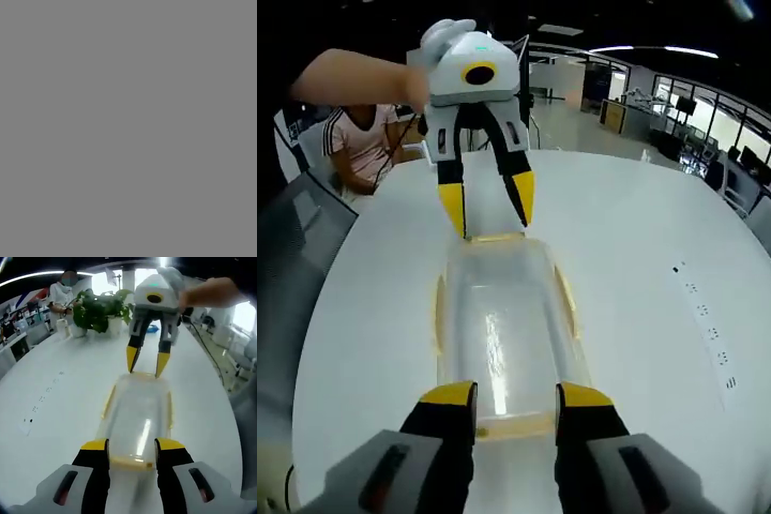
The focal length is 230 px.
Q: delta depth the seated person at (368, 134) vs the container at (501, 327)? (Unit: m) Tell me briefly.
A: The gap is 0.505 m.
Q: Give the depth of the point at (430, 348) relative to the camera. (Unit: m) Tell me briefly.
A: I'd say 0.219 m.
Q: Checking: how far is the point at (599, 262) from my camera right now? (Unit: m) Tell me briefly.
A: The camera is 0.313 m from the point at (599, 262).
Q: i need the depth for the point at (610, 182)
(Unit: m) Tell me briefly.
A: About 0.503 m.
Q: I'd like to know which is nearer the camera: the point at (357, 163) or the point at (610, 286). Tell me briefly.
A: That's the point at (610, 286).
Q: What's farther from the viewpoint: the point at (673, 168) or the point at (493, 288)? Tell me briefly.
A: The point at (673, 168) is the more distant one.
